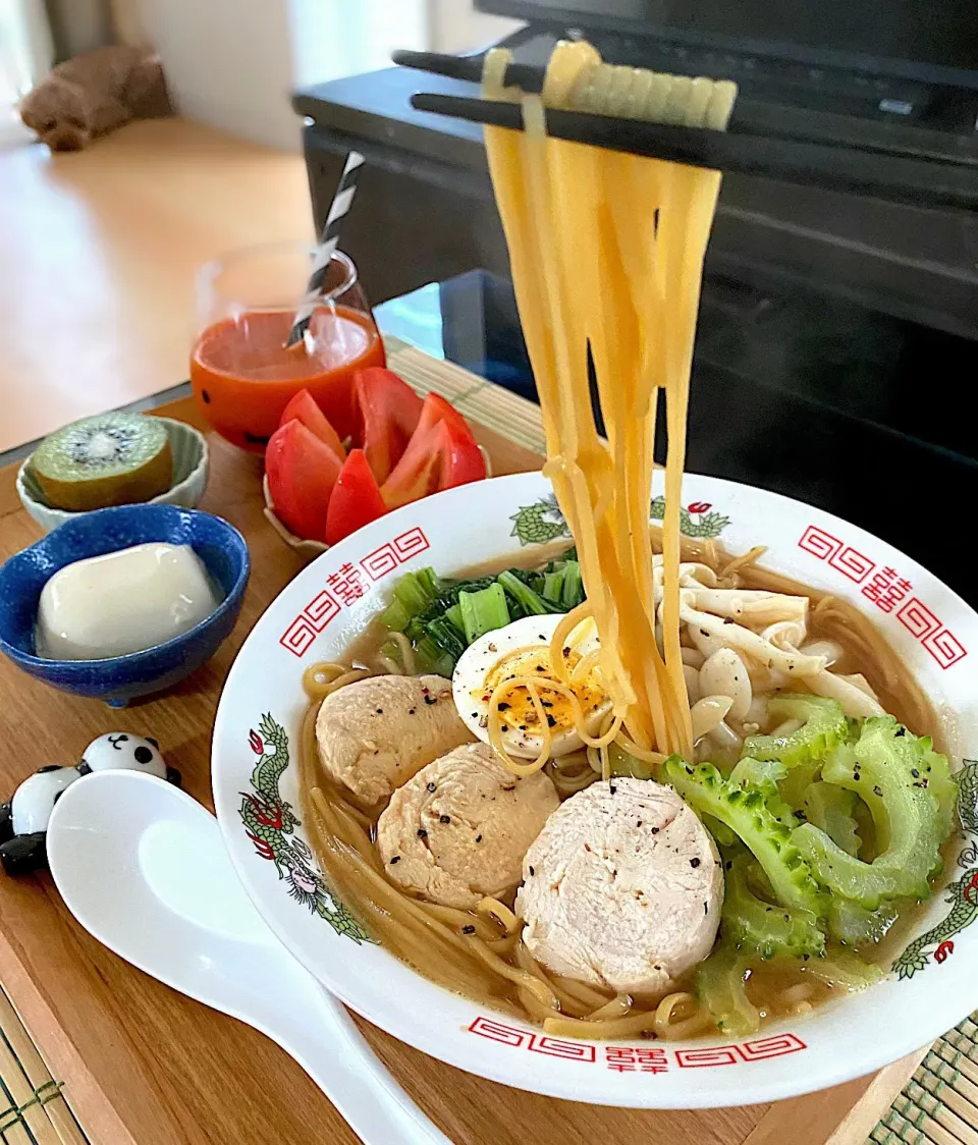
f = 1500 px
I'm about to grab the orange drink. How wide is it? 10.5 cm
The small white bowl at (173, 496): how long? 8.7 cm
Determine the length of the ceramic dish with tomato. 9.5 cm
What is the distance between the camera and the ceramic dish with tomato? 69.7 cm
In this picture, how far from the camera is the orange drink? 74.6 cm
